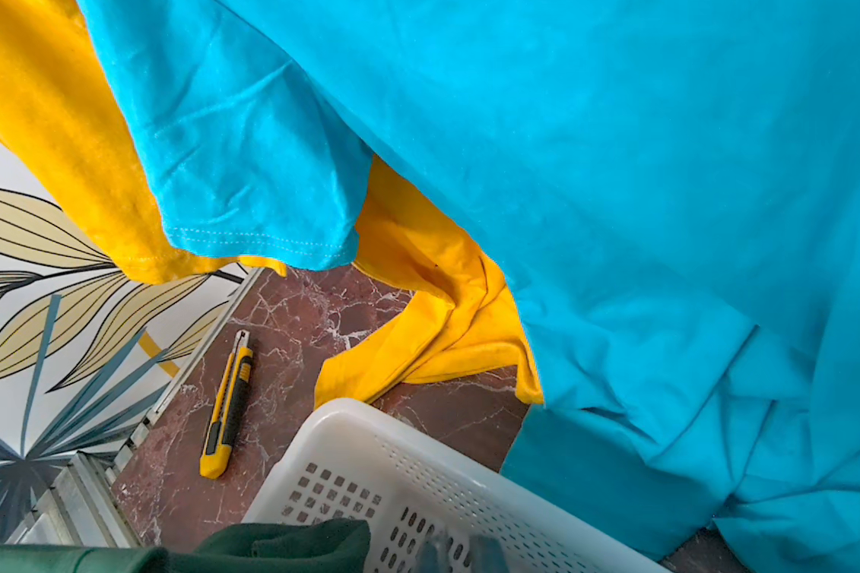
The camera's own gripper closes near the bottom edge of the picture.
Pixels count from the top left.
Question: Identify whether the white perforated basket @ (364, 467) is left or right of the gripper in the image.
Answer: Left

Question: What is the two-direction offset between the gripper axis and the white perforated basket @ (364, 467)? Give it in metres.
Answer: 0.074 metres to the left, 0.219 metres down

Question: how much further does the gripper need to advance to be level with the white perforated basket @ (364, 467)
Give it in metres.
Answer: 0.233 metres

